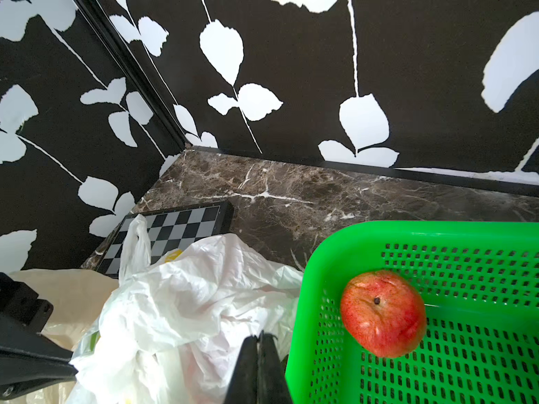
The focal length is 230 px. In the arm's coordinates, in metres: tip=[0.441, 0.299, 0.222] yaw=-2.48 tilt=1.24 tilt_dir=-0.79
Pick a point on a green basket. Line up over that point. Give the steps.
Green basket: pixel (501, 278)
Going straight down, the gripper lands at: (267, 347)
Offset right in the image ≈ 0.170 m
Offset up in the image ≈ 0.075 m
Image right, in the arm's axes = (cos(yaw), sin(yaw)) = (cos(-2.48), sin(-2.48)) = (-0.789, -0.614)
Image up, in the arm's axes = (-sin(yaw), cos(yaw)) = (0.614, -0.789)
Move = offset right × image right + offset up × image up = 0.170 × (-0.789, -0.614) + 0.075 × (0.614, -0.789) = (-0.088, -0.164) m
Goal = tip + move = (0.441, 0.299) + (-0.088, -0.164) = (0.353, 0.135) m
Distance to move = √((-0.088)² + (-0.164)²) = 0.186 m
Lined up before moving (within 0.02 m)? 0.186 ≥ 0.02, so no
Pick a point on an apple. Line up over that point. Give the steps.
Apple: pixel (383, 313)
Going straight down, the gripper lands at: (267, 347)
Offset right in the image ≈ 0.067 m
Offset up in the image ≈ 0.055 m
Image right, in the arm's axes = (cos(yaw), sin(yaw)) = (cos(-2.48), sin(-2.48)) = (-0.789, -0.614)
Image up, in the arm's axes = (-sin(yaw), cos(yaw)) = (0.614, -0.789)
Move = offset right × image right + offset up × image up = 0.067 × (-0.789, -0.614) + 0.055 × (0.614, -0.789) = (-0.019, -0.085) m
Goal = tip + move = (0.441, 0.299) + (-0.019, -0.085) = (0.422, 0.214) m
Distance to move = √((-0.019)² + (-0.085)²) = 0.087 m
Lined up before moving (within 0.02 m)? 0.087 ≥ 0.02, so no
